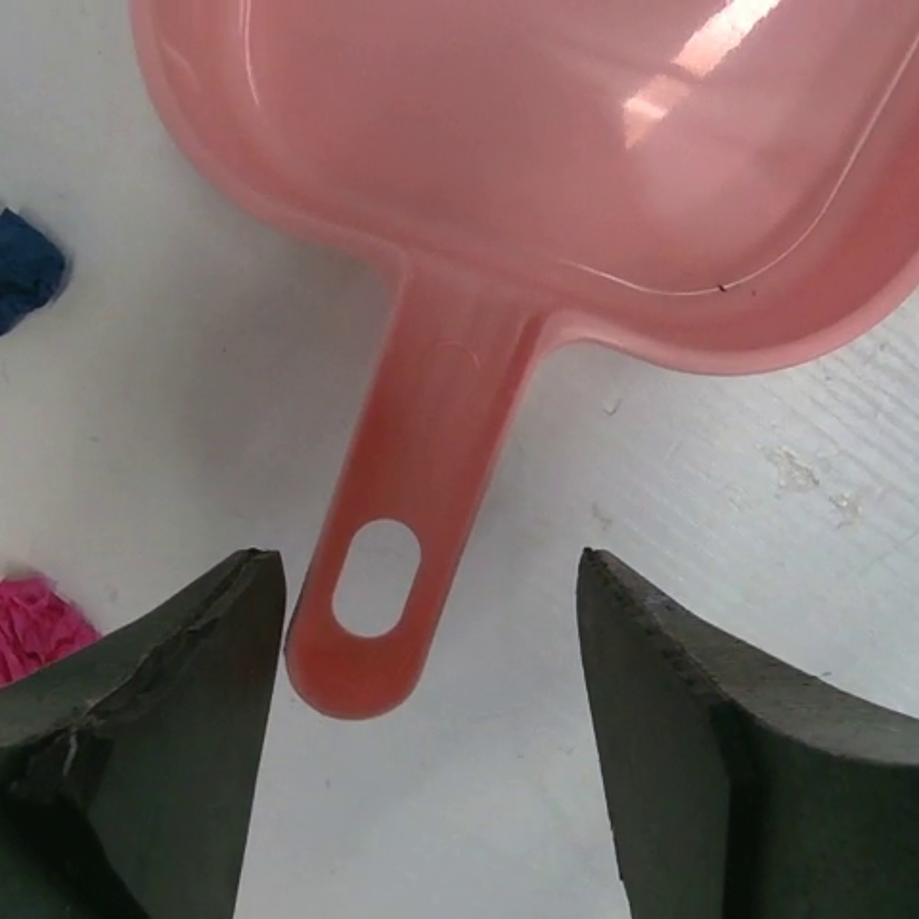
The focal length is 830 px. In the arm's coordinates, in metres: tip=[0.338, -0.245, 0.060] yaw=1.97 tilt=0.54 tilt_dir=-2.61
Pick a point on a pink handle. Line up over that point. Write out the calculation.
Pink handle: pixel (468, 334)
Where the gripper would land: (432, 555)
Gap right in the image ~ 0.006 m
Gap up in the image ~ 0.040 m
Image right, in the arm's axes = (cos(yaw), sin(yaw)) = (cos(1.97), sin(1.97)) = (-0.389, 0.921)
Image up, in the arm's axes = (-sin(yaw), cos(yaw)) = (-0.921, -0.389)
Move = gap right * image right + gap up * image up = 0.006 * (-0.389, 0.921) + 0.040 * (-0.921, -0.389) = (-0.039, -0.010) m
Goal = tip + move = (0.338, -0.245) + (-0.039, -0.010) = (0.299, -0.255) m
Length of the move = sqrt((-0.039)**2 + (-0.010)**2) = 0.040 m
Lined up already (within 0.02 m)? 0.040 >= 0.02, so no
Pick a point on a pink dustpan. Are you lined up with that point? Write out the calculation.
Pink dustpan: pixel (659, 177)
Where the gripper would land: (432, 555)
Gap right in the image ~ 0.041 m
Gap up in the image ~ 0.067 m
Image right, in the arm's axes = (cos(yaw), sin(yaw)) = (cos(1.97), sin(1.97)) = (-0.389, 0.921)
Image up, in the arm's axes = (-sin(yaw), cos(yaw)) = (-0.921, -0.389)
Move = gap right * image right + gap up * image up = 0.041 * (-0.389, 0.921) + 0.067 * (-0.921, -0.389) = (-0.078, 0.012) m
Goal = tip + move = (0.338, -0.245) + (-0.078, 0.012) = (0.260, -0.233) m
Length of the move = sqrt((-0.078)**2 + 0.012**2) = 0.079 m
Lined up (within 0.02 m)? 0.079 >= 0.02, so no
